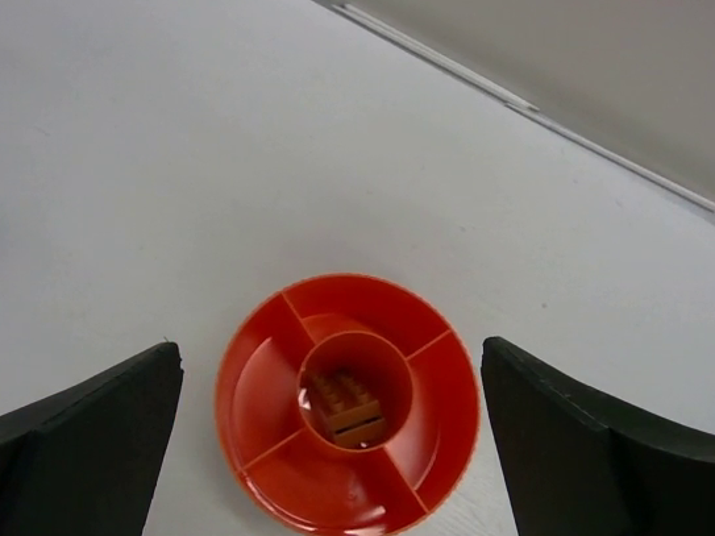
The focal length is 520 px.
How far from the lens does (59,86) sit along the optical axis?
17.77 inches

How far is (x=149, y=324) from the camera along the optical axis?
38.0 cm

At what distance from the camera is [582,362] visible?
0.41 metres

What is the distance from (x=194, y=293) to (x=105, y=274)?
0.07 meters

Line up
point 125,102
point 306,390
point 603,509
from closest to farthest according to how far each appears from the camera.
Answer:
1. point 603,509
2. point 306,390
3. point 125,102

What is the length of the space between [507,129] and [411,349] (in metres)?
0.27

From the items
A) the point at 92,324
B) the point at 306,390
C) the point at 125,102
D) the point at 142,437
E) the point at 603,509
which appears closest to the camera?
the point at 603,509

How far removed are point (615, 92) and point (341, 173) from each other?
0.26m

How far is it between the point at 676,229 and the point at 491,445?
0.28 meters

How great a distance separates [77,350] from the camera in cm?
36.6

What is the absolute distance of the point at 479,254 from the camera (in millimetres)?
441

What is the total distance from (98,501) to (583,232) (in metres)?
0.45

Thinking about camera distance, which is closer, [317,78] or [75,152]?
[75,152]

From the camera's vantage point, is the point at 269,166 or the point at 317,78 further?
the point at 317,78

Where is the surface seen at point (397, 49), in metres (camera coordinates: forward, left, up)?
(0.521, -0.039, 0.216)

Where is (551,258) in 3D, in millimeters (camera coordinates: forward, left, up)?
(449, -166, 8)

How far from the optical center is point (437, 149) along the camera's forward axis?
1.572 feet

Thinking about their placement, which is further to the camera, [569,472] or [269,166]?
[269,166]

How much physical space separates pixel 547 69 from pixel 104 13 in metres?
0.42

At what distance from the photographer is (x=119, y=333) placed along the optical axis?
37.5 centimetres

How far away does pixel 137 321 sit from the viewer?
0.38 m

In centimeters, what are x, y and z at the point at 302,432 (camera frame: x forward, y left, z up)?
(26.8, 2.9, -8.6)

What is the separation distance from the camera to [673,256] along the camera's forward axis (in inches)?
18.45
